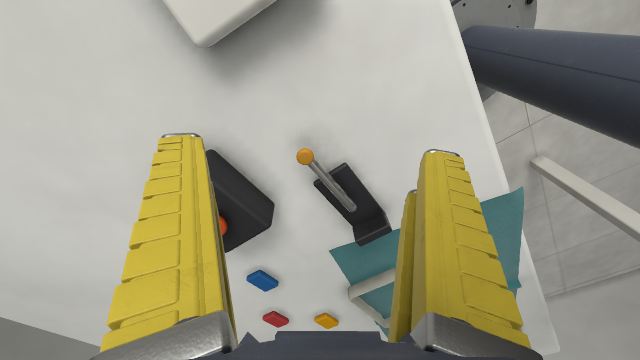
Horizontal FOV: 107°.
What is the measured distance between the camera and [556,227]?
1.537 m

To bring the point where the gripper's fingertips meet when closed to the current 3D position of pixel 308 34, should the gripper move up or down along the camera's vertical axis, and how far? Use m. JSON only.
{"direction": "up", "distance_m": 0.149}

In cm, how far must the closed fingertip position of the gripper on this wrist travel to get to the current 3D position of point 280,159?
19.9

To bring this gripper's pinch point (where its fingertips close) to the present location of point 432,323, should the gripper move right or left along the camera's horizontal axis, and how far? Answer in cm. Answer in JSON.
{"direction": "right", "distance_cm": 3.0}

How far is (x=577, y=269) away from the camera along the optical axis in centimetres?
182.8

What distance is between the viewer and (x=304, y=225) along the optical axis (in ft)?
1.361

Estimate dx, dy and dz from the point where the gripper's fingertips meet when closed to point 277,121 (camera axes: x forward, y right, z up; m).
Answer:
(0.158, -0.051, 0.070)

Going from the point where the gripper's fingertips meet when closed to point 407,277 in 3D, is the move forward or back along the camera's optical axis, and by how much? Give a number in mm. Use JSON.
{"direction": "back", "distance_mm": 44}

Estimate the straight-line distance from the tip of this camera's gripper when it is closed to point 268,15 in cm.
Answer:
19.4

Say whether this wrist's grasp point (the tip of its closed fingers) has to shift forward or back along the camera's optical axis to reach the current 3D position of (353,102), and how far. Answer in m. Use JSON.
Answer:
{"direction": "forward", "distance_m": 0.149}

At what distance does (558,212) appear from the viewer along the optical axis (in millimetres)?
1458

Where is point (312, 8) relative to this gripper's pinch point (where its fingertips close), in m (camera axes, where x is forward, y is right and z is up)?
(0.093, -0.004, 0.168)

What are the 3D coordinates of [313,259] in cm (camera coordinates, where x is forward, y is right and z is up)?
(47.0, -1.3, -15.7)

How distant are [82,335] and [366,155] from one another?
0.841 meters

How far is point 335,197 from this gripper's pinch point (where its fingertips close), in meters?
0.226

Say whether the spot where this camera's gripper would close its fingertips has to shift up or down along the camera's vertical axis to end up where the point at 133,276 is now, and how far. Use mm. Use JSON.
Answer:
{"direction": "down", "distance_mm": 29}

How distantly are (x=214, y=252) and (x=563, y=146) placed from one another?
5.532 ft

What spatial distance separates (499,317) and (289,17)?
11.10 inches

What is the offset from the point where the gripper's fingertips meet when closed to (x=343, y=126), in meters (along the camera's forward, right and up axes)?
(0.166, 0.034, 0.065)

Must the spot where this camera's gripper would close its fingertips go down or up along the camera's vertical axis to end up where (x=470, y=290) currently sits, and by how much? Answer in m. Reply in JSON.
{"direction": "down", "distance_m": 0.035}
